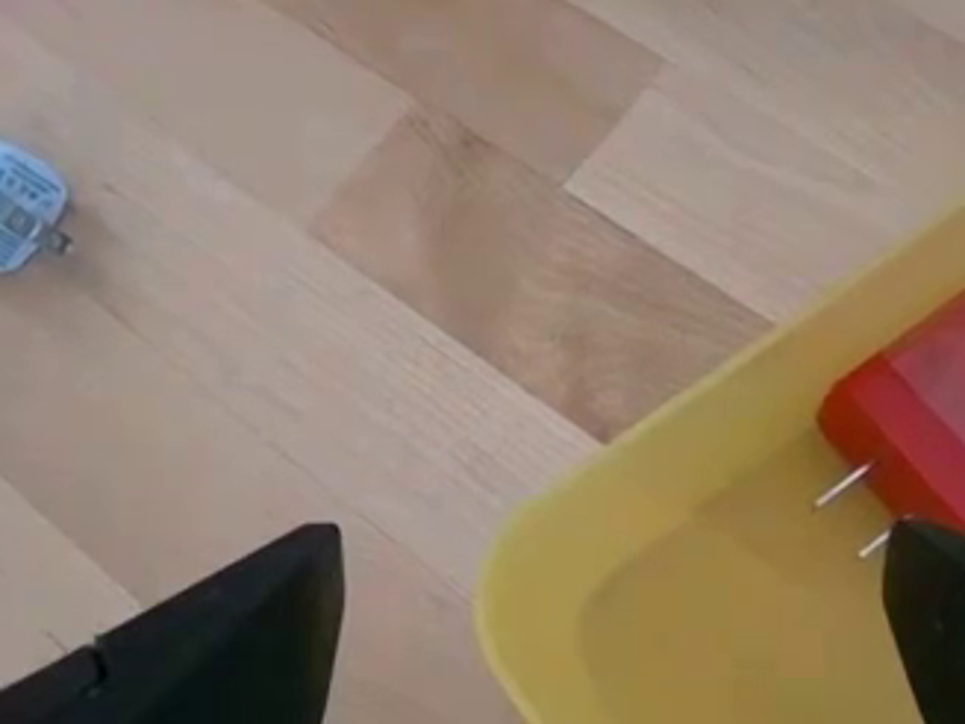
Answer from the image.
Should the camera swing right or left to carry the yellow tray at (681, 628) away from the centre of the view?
Left.
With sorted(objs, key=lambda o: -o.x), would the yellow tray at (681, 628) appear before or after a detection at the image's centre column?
Before.
